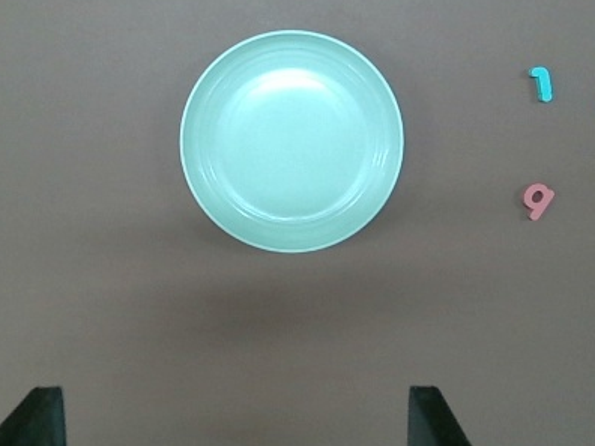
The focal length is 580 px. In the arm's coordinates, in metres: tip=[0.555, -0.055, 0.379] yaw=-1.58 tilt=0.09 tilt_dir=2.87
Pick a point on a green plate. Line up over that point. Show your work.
Green plate: pixel (292, 128)
Going straight down, the gripper lands at: (273, 175)
Offset right in the image: about 0.018 m
Offset up in the image: about 0.043 m
Image right, in the arm's axes = (cos(yaw), sin(yaw)) = (cos(-1.58), sin(-1.58)) = (-0.009, -1.000)
Image up, in the arm's axes = (-sin(yaw), cos(yaw)) = (1.000, -0.009)
Move = offset right * image right + offset up * image up = 0.018 * (-0.009, -1.000) + 0.043 * (1.000, -0.009) = (0.043, -0.018) m
New position = tip + move = (0.555, -0.055) + (0.043, -0.018) = (0.598, -0.073) m
Length of the move = sqrt(0.043^2 + (-0.018)^2) = 0.047 m
Lined up already (within 0.02 m)? 0.047 >= 0.02, so no
